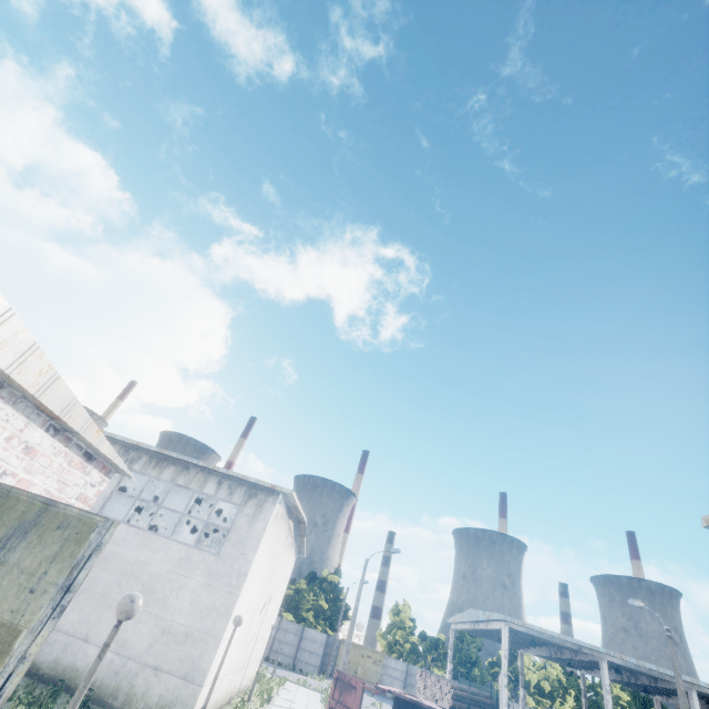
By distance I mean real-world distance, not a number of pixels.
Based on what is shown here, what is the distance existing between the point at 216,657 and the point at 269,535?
14.6ft

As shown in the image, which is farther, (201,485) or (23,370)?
(201,485)

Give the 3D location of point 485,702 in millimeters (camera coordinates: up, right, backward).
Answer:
(-25799, 9721, -26250)

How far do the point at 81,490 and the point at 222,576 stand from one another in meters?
10.2

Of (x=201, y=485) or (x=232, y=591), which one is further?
(x=201, y=485)

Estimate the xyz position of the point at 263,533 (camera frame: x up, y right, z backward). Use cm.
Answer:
(-756, -386, -1498)

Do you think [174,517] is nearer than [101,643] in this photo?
No

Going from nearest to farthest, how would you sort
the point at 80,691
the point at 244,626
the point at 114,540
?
the point at 80,691 → the point at 114,540 → the point at 244,626

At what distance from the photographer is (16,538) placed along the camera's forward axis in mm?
2746

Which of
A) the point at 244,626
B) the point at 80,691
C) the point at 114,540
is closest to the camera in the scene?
the point at 80,691

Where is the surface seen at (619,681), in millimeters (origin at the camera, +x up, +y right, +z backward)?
(-31397, 25447, -34000)

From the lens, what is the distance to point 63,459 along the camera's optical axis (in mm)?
5484

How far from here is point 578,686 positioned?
156ft

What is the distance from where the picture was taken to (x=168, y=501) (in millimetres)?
23016

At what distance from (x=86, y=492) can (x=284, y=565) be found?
20352mm

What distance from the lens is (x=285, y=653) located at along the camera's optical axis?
37844mm

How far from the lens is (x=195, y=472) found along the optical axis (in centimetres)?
1630

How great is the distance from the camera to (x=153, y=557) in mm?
14141

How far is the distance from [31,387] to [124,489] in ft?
101

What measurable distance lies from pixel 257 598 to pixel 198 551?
5.08 metres

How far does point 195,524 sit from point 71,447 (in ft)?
87.9

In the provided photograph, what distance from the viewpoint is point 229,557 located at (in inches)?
565

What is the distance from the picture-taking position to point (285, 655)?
124 feet
